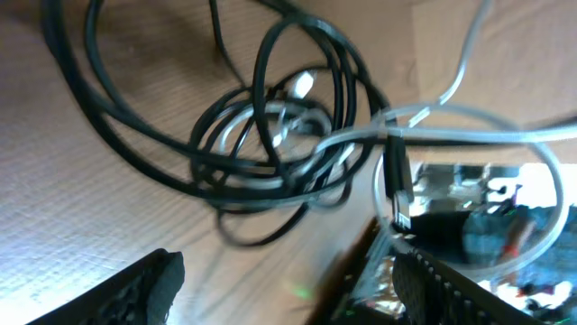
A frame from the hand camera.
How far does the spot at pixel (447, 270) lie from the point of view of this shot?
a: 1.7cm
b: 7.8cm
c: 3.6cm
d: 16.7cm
b
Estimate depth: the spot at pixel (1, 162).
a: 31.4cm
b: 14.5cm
b
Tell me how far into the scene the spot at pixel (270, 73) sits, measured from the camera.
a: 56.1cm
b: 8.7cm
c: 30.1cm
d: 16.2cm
c
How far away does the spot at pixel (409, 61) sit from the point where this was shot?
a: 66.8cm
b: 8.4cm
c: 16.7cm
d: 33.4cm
a
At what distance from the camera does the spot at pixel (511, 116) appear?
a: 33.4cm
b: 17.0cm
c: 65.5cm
c
